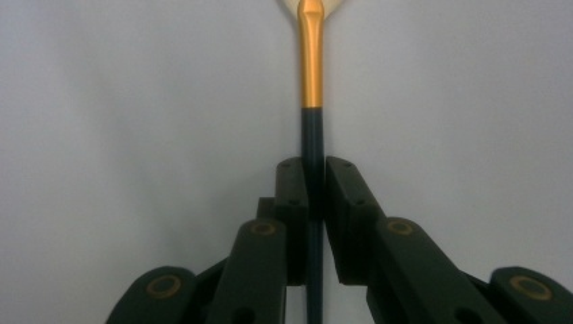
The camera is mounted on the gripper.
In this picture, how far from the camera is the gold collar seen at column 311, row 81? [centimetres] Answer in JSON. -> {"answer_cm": 10.2}
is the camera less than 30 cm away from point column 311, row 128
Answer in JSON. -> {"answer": true}
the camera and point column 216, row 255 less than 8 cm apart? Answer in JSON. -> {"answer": false}
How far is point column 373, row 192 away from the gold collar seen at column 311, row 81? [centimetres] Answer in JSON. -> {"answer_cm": 4.7}
